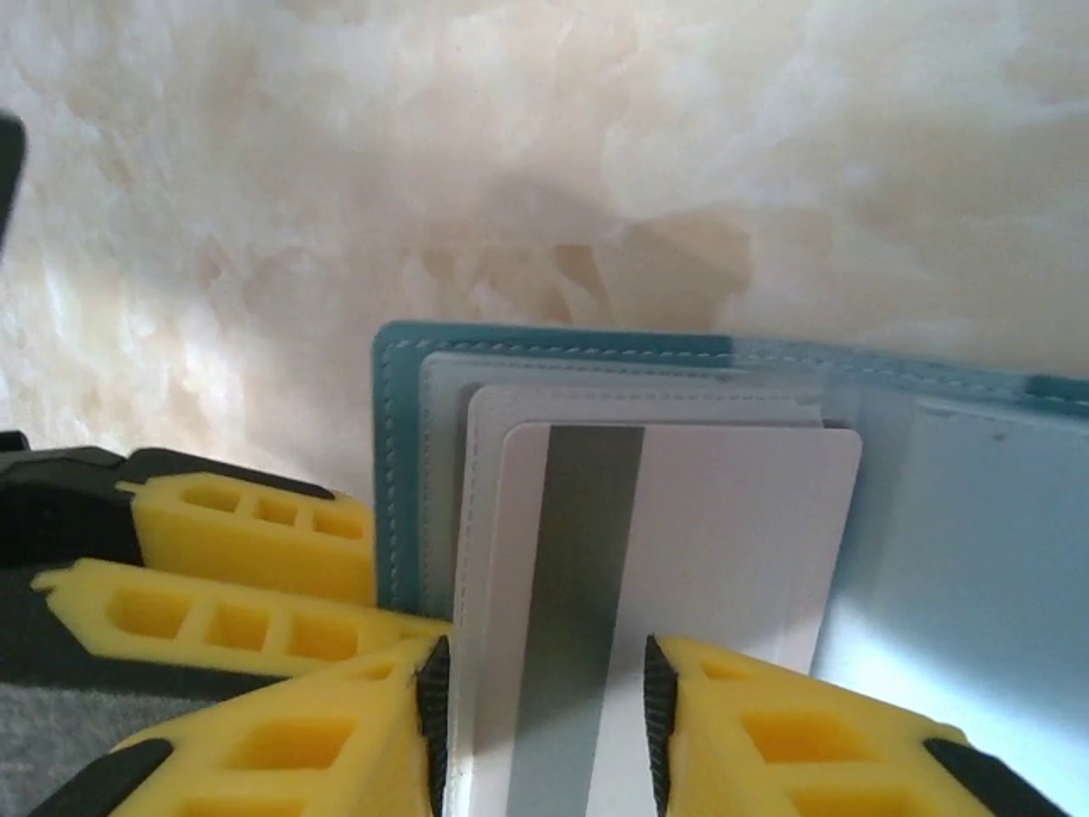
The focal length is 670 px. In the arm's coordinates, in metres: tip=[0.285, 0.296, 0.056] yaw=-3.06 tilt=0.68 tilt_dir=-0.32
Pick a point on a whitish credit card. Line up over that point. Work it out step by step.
Whitish credit card: at (732, 528)
Going straight down, the gripper lands at: (557, 662)
Error right in the image ≈ 0.017 m
Error up in the image ≈ 0.018 m
Image right, in the arm's axes = (cos(yaw), sin(yaw)) = (cos(-3.06), sin(-3.06)) = (-0.997, -0.082)
Image up, in the arm's axes = (-sin(yaw), cos(yaw)) = (0.082, -0.997)
Move = error right × image right + error up × image up = 0.017 × (-0.997, -0.082) + 0.018 × (0.082, -0.997) = (-0.015, -0.019) m
Goal = tip + move = (0.285, 0.296) + (-0.015, -0.019) = (0.270, 0.277) m
Length of the move = √((-0.015)² + (-0.019)²) = 0.024 m
Lined up before moving (within 0.02 m)? 0.024 ≥ 0.02, so no
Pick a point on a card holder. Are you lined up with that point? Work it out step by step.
Card holder: at (409, 443)
Going straight down, the gripper lands at: (557, 662)
Error right in the image ≈ -0.029 m
Error up in the image ≈ 0.028 m
Image right, in the arm's axes = (cos(yaw), sin(yaw)) = (cos(-3.06), sin(-3.06)) = (-0.997, -0.082)
Image up, in the arm's axes = (-sin(yaw), cos(yaw)) = (0.082, -0.997)
Move = error right × image right + error up × image up = -0.029 × (-0.997, -0.082) + 0.028 × (0.082, -0.997) = (0.031, -0.026) m
Goal = tip + move = (0.285, 0.296) + (0.031, -0.026) = (0.316, 0.270) m
Length of the move = √(0.031² + (-0.026)²) = 0.040 m
Lined up (within 0.02 m)? 0.040 ≥ 0.02, so no
